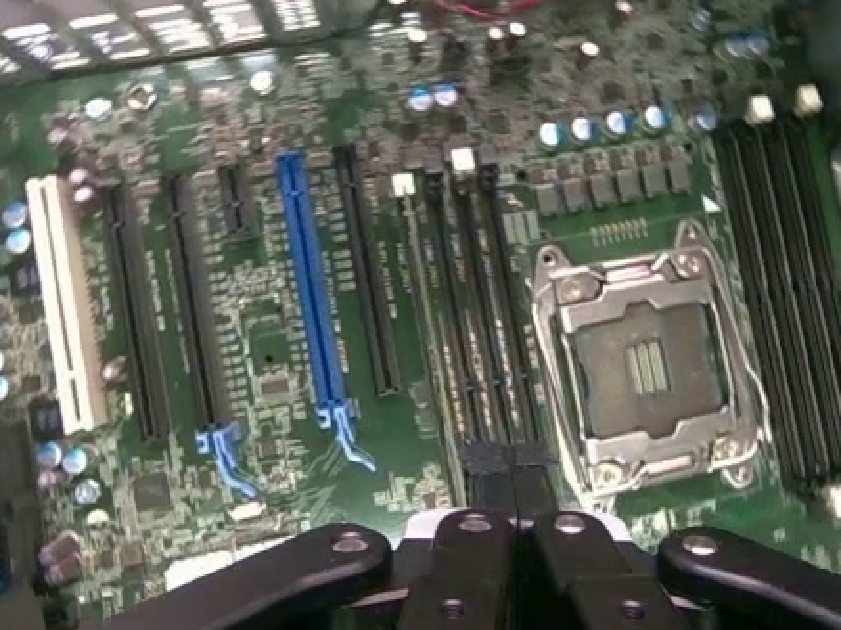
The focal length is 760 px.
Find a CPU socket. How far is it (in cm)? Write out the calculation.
Position in the image: (656, 403)
Edges: (619, 262), (673, 479)
Size in the image = sqrt((673 - 619)^2 + (479 - 262)^2) = 224 px
Physical size ≈ 8.3 cm
Depth = focal length * physical size / size in the image = 760 * 8.3 / 224 = 28.2 cm
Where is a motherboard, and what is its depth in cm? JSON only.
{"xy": [280, 280], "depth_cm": 27.3}
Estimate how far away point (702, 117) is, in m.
0.29
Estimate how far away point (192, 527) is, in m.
0.26
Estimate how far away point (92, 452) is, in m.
0.26
